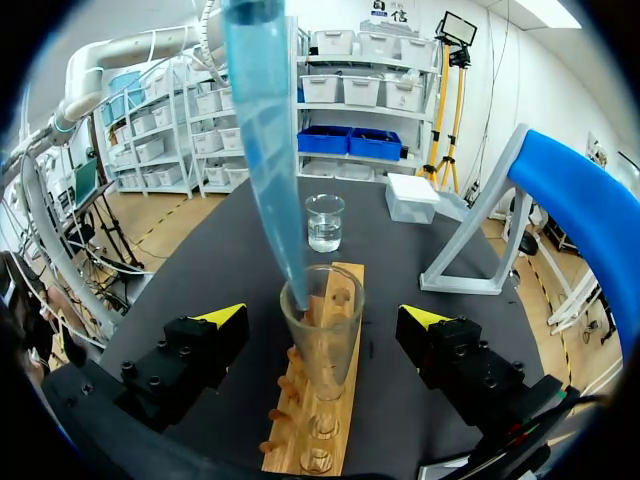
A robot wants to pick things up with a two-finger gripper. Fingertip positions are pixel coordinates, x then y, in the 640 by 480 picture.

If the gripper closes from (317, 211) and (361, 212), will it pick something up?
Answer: No

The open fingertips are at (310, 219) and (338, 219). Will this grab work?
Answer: No

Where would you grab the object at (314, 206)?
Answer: [[300, 219], [349, 219]]

